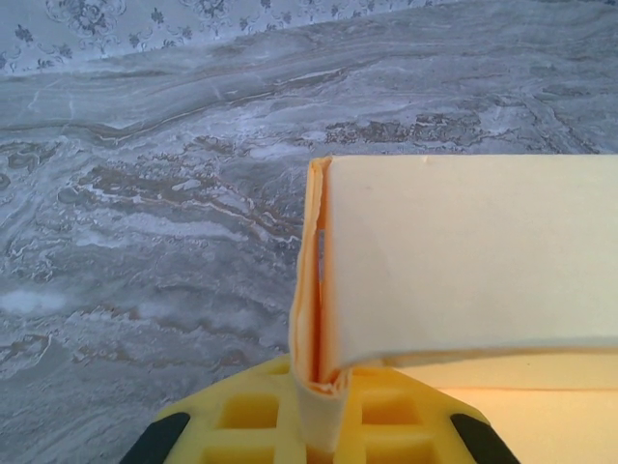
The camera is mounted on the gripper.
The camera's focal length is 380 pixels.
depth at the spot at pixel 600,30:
42 cm
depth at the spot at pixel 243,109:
29 cm
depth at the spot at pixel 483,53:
37 cm
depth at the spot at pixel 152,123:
27 cm
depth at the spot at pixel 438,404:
6 cm
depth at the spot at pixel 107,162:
24 cm
